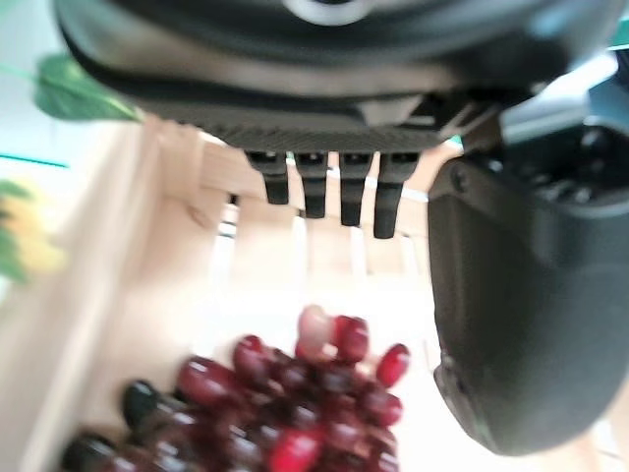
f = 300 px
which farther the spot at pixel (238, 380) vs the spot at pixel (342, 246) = The spot at pixel (342, 246).
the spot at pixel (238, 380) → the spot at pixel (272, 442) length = 4 centimeters.
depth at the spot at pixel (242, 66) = 5 centimeters.
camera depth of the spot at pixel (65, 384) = 13 centimeters.
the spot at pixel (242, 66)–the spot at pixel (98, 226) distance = 13 centimeters.
